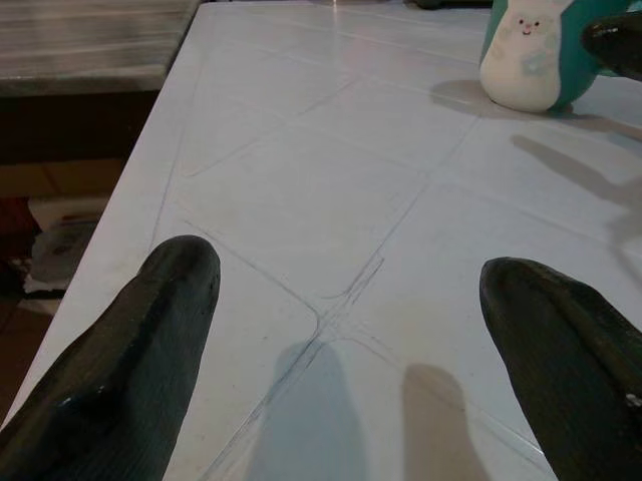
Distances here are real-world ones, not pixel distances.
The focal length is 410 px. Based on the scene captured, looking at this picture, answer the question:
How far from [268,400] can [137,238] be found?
0.101 metres

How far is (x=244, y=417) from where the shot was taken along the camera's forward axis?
117mm

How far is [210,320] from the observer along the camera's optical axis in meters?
0.100

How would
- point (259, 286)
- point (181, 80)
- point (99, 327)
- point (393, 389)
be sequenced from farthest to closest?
point (181, 80) → point (259, 286) → point (393, 389) → point (99, 327)

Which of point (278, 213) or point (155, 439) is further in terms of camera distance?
point (278, 213)

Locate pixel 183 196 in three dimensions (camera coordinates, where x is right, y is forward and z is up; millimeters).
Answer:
(-71, 206, 21)

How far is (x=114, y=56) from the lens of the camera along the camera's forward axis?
0.396m

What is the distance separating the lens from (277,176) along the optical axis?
0.221 m

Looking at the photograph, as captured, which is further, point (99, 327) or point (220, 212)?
point (220, 212)

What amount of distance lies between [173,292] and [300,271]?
0.302 ft

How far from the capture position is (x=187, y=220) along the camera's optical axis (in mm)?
190

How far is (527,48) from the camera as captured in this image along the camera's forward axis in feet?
0.854

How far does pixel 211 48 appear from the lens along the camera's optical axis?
42.0cm

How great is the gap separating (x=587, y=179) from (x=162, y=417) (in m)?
0.236

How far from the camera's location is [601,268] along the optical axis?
6.59 inches

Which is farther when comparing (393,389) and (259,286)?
(259,286)

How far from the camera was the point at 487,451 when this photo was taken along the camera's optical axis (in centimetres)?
11.0

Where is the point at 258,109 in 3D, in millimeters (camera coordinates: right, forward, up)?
(-47, 293, 92)

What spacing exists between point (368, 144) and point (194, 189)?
108 millimetres

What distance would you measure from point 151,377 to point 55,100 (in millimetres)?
397

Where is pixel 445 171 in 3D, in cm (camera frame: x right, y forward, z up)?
(6.7, 22.6, 3.7)

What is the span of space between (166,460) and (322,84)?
1.023 ft

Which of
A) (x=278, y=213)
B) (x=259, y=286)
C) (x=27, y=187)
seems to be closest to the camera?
(x=259, y=286)
